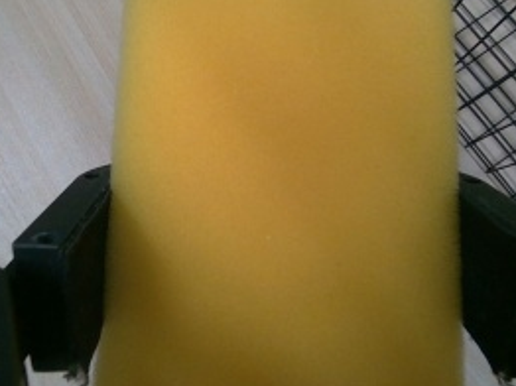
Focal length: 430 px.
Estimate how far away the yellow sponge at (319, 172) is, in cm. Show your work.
Physical size: about 6.5 cm
Edge pixels: (113, 172), (455, 172)
Size in the image = 455 - 113 = 342 px
Depth = focal length * physical size / size in the image = 430 * 6.5 / 342 = 8.2 cm
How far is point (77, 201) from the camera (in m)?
0.077
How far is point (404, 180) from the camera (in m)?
0.079
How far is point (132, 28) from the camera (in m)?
0.082
